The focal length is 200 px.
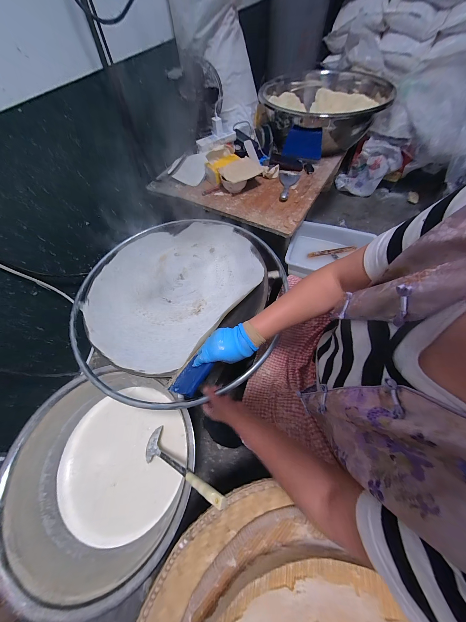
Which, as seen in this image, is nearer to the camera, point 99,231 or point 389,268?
point 389,268

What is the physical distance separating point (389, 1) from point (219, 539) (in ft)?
8.166

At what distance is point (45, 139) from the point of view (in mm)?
663

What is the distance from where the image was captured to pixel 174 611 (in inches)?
17.29

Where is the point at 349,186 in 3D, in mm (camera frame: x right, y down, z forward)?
(946, -1010, 1593)

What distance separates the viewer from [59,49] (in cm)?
90.6

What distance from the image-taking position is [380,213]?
147.1 centimetres

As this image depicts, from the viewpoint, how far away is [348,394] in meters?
0.246

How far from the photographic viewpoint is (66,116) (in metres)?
0.696

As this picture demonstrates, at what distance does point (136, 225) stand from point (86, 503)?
3.799 ft

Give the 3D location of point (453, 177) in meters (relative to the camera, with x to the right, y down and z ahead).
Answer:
(1.351, -0.813, 1.201)

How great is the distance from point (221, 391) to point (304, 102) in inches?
59.31

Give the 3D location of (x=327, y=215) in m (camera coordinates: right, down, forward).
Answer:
(0.761, -0.767, 1.577)

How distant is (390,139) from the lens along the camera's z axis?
50.02 inches

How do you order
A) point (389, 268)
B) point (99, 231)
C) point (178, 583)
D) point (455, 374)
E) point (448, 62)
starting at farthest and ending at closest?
point (448, 62) → point (99, 231) → point (178, 583) → point (389, 268) → point (455, 374)

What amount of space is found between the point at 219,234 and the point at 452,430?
70.5cm

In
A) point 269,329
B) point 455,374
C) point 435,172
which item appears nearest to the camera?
point 455,374

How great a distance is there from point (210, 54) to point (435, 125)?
132.8 centimetres

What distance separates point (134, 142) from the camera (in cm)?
95.1

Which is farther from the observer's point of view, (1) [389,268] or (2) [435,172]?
(2) [435,172]

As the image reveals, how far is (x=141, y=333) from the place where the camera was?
554mm

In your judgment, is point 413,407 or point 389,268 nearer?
point 413,407

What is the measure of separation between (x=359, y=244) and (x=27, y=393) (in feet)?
5.435
